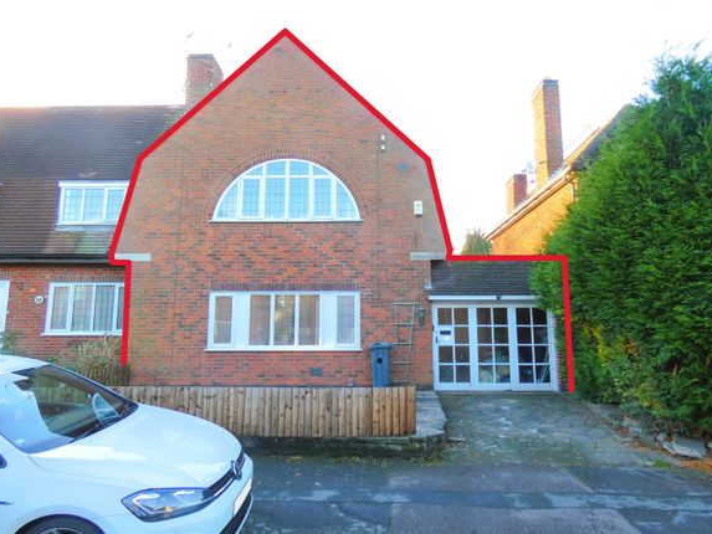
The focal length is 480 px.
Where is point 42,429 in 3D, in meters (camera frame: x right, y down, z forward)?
(-2.48, 1.29, 3.90)

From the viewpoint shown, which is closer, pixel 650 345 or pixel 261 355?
pixel 650 345

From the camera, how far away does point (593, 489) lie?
593 centimetres

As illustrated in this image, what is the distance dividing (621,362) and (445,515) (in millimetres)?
4683

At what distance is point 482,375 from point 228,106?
929cm

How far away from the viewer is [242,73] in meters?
11.8

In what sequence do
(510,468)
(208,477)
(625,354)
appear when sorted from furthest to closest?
(625,354)
(510,468)
(208,477)

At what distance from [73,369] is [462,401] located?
332 inches

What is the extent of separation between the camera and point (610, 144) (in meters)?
8.78

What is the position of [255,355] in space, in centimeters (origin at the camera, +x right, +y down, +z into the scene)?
(-228, 201, 1103)

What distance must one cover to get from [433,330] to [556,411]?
3493 millimetres

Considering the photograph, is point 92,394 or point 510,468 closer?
point 92,394

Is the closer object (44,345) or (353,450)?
(353,450)

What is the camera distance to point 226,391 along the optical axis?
24.8ft

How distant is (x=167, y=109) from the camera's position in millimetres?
16575

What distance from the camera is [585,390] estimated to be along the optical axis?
1032 cm

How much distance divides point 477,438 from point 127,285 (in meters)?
8.29

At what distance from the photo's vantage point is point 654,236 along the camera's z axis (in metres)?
7.19

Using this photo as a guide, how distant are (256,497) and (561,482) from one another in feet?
12.5

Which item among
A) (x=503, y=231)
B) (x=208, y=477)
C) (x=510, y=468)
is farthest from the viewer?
(x=503, y=231)

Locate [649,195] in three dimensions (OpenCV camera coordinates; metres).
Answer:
(4.53, -1.10, 7.40)

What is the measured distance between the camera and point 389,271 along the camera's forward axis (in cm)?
1117

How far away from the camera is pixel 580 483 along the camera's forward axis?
6.12m
